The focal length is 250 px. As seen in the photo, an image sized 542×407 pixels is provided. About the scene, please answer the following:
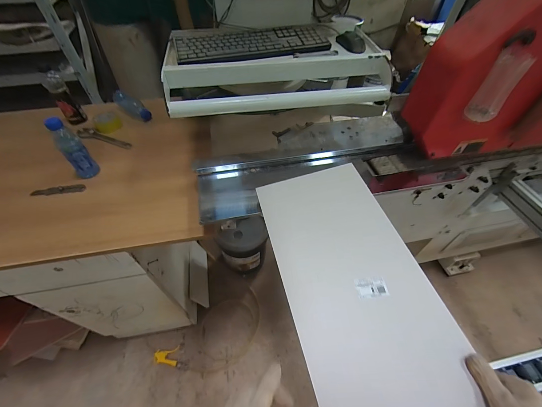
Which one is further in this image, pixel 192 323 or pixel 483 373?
pixel 192 323

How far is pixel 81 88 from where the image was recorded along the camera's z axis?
1986 mm

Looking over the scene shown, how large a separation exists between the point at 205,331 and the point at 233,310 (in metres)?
0.18

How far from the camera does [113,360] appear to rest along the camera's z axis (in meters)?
1.32

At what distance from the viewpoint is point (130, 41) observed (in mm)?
1941

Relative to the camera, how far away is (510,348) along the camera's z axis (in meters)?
1.35

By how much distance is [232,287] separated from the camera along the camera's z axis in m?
1.55

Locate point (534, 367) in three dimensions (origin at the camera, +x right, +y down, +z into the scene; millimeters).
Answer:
(486, 303, 464)

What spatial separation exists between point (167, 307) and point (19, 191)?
1.27 metres

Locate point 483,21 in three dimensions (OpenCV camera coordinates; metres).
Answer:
(0.464, -0.397, 0.550)

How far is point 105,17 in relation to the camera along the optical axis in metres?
1.88

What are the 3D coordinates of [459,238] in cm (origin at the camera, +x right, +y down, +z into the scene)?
(97.4, 18.3, 130.4)

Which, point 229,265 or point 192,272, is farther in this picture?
point 229,265

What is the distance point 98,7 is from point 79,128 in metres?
1.51

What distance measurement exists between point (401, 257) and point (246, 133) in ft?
6.78

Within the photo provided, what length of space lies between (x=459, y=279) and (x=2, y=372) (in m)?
2.57

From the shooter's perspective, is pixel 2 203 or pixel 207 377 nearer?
pixel 207 377

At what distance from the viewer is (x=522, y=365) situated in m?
0.47

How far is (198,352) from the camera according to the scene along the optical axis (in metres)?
1.35

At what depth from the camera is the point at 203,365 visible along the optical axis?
1.31 metres

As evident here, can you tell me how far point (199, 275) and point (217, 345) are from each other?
392 mm

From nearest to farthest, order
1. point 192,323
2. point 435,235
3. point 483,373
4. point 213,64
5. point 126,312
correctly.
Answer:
point 483,373 → point 213,64 → point 126,312 → point 435,235 → point 192,323

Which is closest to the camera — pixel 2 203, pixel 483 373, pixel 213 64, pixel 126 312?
pixel 483 373
